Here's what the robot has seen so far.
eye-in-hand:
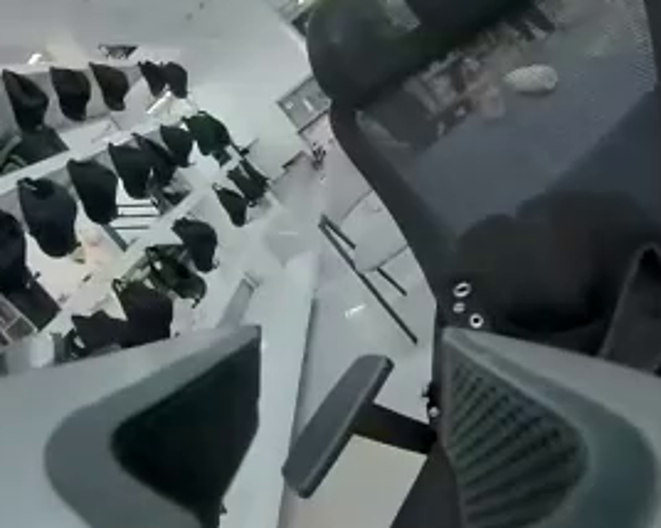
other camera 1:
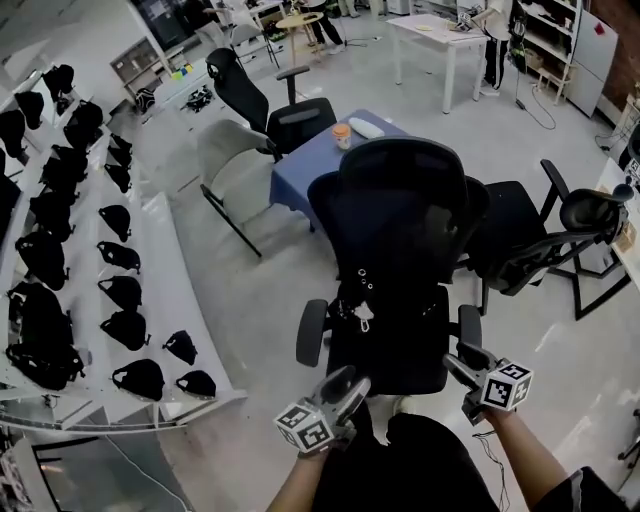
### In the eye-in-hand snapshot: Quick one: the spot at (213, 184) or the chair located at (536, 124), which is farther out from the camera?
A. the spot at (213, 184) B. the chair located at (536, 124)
A.

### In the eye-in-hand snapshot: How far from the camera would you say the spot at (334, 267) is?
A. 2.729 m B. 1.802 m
A.

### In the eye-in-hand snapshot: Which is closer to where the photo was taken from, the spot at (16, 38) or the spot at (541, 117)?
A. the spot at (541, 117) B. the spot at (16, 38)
A.

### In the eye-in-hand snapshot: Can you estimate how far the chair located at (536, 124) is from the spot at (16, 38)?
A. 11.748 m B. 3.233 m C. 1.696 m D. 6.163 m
B.

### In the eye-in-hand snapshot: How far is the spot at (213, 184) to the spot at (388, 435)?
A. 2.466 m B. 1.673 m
B.

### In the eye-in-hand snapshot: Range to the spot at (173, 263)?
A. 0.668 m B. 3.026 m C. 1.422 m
C.

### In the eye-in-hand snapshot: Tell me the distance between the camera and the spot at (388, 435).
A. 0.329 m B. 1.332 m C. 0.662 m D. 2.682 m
C.

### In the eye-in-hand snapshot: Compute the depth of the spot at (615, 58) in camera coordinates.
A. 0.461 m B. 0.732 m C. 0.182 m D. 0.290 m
D.

